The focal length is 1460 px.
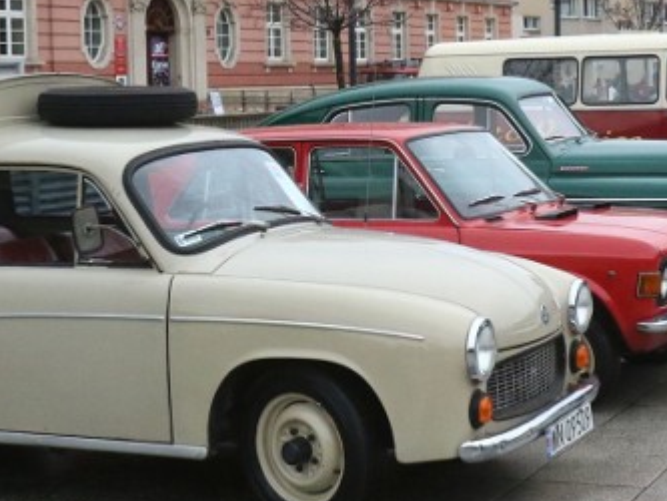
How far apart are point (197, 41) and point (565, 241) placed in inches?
1514

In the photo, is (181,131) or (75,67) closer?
(181,131)

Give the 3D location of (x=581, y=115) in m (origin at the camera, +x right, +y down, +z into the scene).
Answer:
(2.89, -1.57, 16.77)

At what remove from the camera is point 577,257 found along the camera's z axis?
803 centimetres

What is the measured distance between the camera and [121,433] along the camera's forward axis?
20.9 feet

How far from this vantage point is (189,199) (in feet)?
22.0

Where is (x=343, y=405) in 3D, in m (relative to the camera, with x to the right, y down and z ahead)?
(0.04, 0.62, 5.93)

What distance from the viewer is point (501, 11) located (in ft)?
209

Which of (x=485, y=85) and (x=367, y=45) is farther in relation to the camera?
(x=367, y=45)

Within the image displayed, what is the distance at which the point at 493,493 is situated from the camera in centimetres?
661

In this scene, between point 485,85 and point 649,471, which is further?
point 485,85

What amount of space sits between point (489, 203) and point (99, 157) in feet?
9.22

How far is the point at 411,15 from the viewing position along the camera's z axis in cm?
5707

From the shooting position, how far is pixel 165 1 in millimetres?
45174

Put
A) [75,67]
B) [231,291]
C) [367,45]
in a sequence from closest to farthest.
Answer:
[231,291] < [75,67] < [367,45]

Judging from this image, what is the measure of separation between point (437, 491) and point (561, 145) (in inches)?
199

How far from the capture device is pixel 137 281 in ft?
20.8

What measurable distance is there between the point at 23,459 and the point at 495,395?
287cm

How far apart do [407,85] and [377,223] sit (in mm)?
2767

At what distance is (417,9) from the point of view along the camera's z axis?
2259 inches

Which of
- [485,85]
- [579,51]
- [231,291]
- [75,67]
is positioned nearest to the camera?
[231,291]

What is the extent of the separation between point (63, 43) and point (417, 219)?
110 feet

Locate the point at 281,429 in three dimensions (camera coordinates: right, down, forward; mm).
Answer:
(-211, 739, 6165)
